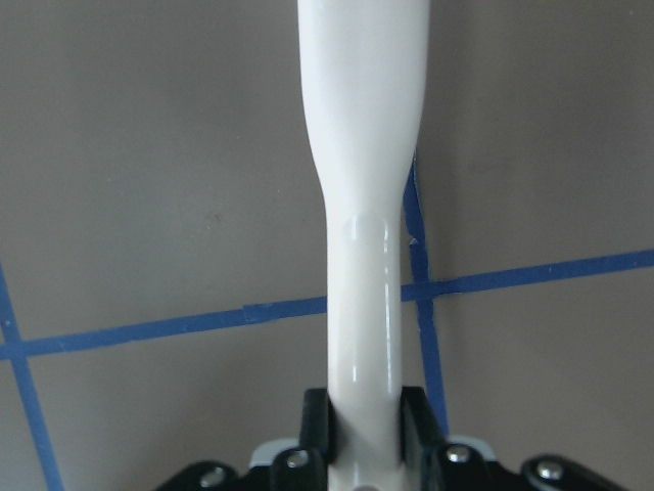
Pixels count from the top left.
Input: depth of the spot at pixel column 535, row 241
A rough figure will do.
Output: Roughly 10 inches.
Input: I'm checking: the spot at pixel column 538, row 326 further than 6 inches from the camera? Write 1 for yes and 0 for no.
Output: 1
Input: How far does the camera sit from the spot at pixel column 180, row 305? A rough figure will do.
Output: Maybe 10 inches.
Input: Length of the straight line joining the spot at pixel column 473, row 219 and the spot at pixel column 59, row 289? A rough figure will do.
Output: approx 9 inches
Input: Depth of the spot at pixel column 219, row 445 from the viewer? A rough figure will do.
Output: 11 inches or so.
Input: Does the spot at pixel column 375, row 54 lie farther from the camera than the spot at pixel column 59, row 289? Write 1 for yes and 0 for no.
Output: 0
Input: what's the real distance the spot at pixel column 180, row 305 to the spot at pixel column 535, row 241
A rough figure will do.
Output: Just about 8 inches.
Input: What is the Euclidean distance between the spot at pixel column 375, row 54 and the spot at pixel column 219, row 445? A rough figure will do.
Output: 9 inches
